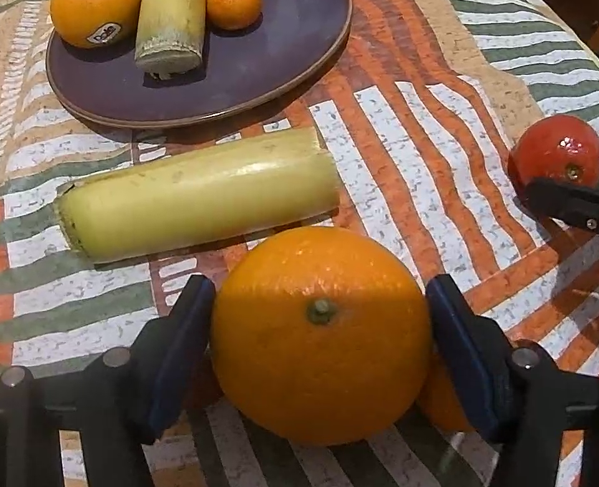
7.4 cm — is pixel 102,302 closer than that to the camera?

no

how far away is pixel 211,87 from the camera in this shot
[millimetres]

179 mm

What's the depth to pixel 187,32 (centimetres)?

15.8 cm

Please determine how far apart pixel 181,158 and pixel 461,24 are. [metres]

0.209 m

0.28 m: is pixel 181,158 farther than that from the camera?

no

